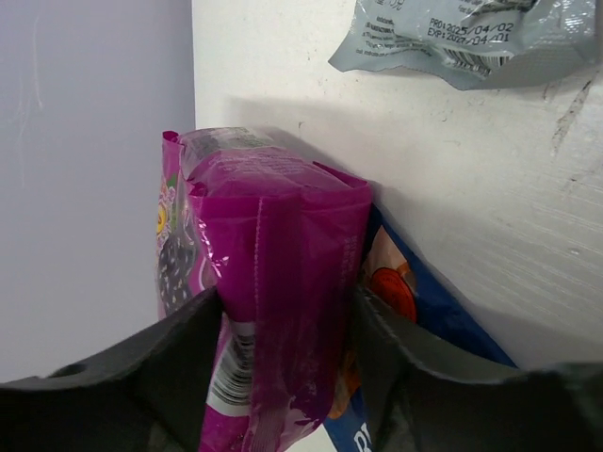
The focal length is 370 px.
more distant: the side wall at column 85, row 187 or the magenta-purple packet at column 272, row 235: the side wall
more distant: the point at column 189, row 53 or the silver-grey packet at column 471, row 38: the point at column 189, row 53
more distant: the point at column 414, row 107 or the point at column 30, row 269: the point at column 30, row 269
